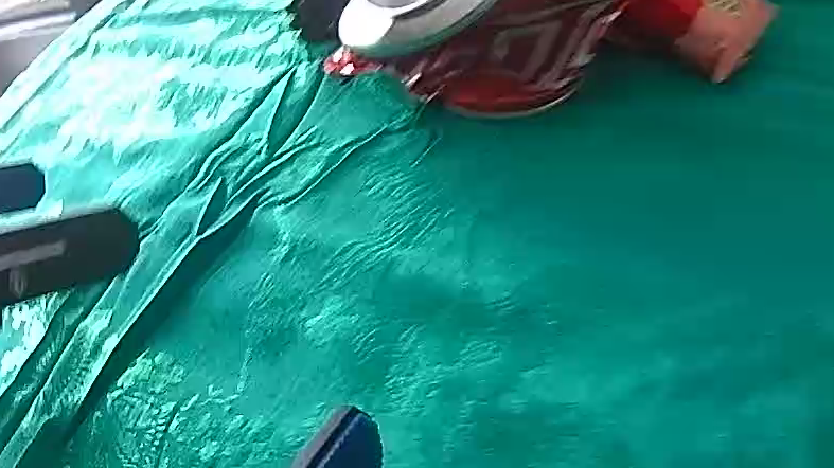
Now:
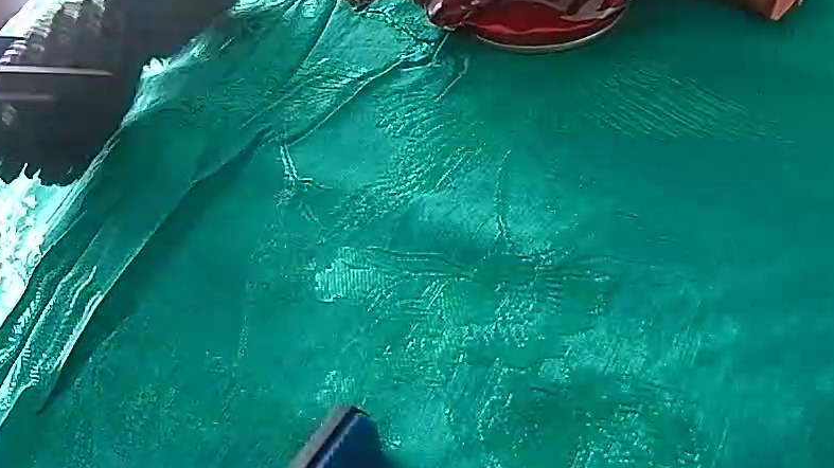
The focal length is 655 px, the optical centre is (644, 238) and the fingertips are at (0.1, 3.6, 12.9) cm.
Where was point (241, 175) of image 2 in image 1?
[241, 233]
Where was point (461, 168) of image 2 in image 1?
[434, 227]
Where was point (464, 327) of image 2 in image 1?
[435, 367]
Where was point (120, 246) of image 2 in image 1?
[133, 294]
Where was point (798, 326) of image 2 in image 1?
[726, 358]
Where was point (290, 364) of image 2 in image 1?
[284, 398]
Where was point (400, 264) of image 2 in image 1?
[380, 311]
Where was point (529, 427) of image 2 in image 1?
[488, 449]
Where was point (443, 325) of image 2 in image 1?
[417, 365]
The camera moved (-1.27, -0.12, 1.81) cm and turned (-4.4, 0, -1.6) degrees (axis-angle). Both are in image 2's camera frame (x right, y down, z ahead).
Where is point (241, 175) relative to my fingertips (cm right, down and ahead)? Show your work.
In image 1: (241, 233)
Lens distortion: too large to triangulate
Estimated depth ≈ 15.1 cm
Right of the camera ≈ -10.8 cm
Down from the camera ≈ -1.7 cm
Offset = (right, down, depth) − fingertips = (-10.8, -1.7, 15.1) − (0.1, 3.6, 12.9) = (-10.9, -5.3, 2.2) cm
Would closing now pinch that exact spot? no
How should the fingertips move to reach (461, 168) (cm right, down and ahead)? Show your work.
In image 1: (434, 227)
Lens distortion: too large to triangulate
Estimated depth ≈ 15.1 cm
Right of the camera = (x − centre x) × depth ÷ focal length = (461 − 644) × 15.1 ÷ 655 = -4.2 cm
Down from the camera = (y − centre y) × depth ÷ focal length = (168 − 238) × 15.1 ÷ 655 = -1.6 cm
Offset = (right, down, depth) − fingertips = (-4.2, -1.6, 15.1) − (0.1, 3.6, 12.9) = (-4.3, -5.2, 2.2) cm
Would closing now pinch that exact spot? no
